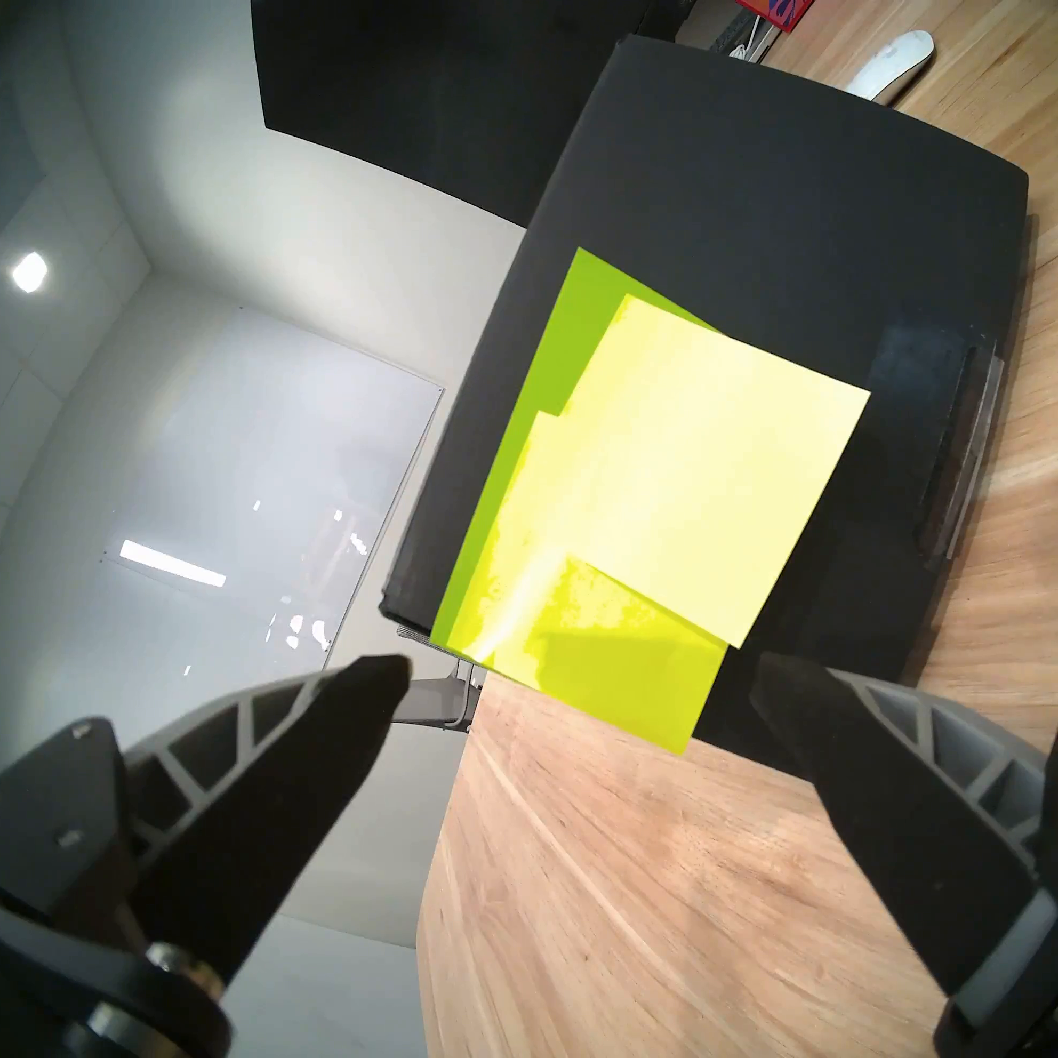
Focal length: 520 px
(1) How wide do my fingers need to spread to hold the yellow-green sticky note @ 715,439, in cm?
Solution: 7.5 centimetres
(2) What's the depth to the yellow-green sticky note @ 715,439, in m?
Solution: 0.144 metres
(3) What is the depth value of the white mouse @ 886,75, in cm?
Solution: 26.0 centimetres
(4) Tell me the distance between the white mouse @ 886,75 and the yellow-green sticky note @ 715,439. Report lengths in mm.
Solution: 318 millimetres
